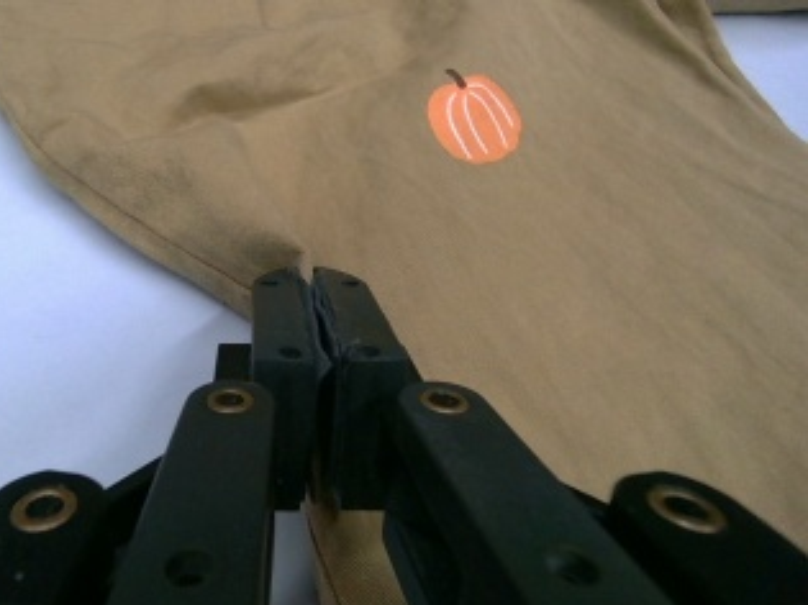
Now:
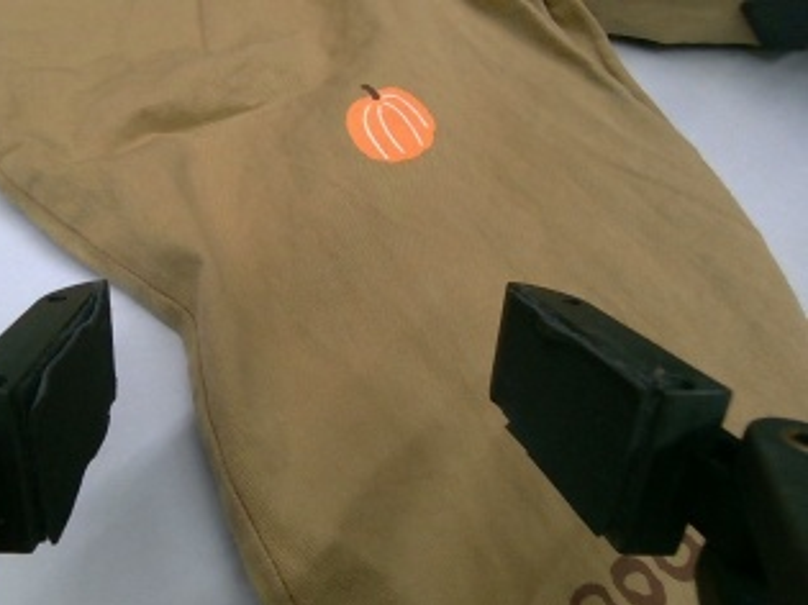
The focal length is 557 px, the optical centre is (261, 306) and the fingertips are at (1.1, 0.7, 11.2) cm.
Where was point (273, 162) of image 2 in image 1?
[340, 153]
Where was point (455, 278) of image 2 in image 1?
[544, 298]
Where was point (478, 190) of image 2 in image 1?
[570, 203]
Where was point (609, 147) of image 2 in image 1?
[723, 162]
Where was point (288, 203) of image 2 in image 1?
[357, 201]
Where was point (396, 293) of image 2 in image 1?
[480, 314]
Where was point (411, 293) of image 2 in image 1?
[493, 315]
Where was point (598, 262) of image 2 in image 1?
[719, 292]
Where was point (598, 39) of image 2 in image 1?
[711, 36]
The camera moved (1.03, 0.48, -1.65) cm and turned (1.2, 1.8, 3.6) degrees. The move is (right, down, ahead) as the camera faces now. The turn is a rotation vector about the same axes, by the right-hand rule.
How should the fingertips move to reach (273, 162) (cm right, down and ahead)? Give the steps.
Match in image 1: (340, 153)
Lens distortion: small
Without the rotation = (340, 153) rotated by (-1.2, -1.8, -3.6) degrees = (313, 162)
Parallax in x = 313 - 273 = 40 px
Pixels from centre = 313 - 261 = 52 px
Depth = (focal length * move right - pixels from centre * move ahead) / parallax = (557 * 1.03 - 52 * (-1.65)) / 40 = (573.71 - (-85.8)) / 40 = 659.51 / 40 = 16.5 cm
Right of the camera = (x - centre x) * depth / focal length = (273 - 261) * 16.5 / 557 = 0.4 cm
Down from the camera = (y - centre y) * depth / focal length = (162 - 306) * 16.5 / 557 = -4.3 cm
Offset = (right, down, depth) - fingertips = (0.4, -4.3, 16.5) - (1.1, 0.7, 11.2) = (-0.7, -5.0, 5.3) cm
Is that point where the fingertips would close? no
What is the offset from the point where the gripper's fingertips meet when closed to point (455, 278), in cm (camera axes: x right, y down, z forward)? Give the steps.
Match in image 1: (544, 298)
Lens distortion: small
Without the rotation = (544, 298) rotated by (-1.2, -1.8, -3.6) degrees = (522, 293)
Parallax in x = 522 - 455 = 67 px
Pixels from centre = 522 - 261 = 261 px
Depth = (focal length * move right - pixels from centre * move ahead) / parallax = (557 * 1.03 - 261 * (-1.65)) / 67 = (573.71 - (-430.65)) / 67 = 1004.36 / 67 = 15.0 cm
Right of the camera = (x - centre x) * depth / focal length = (455 - 261) * 15.0 / 557 = 5.2 cm
Down from the camera = (y - centre y) * depth / focal length = (278 - 306) * 15.0 / 557 = -0.8 cm
Offset = (right, down, depth) - fingertips = (5.2, -0.8, 15.0) - (1.1, 0.7, 11.2) = (4.1, -1.5, 3.8) cm
Is that point where the fingertips would close? no
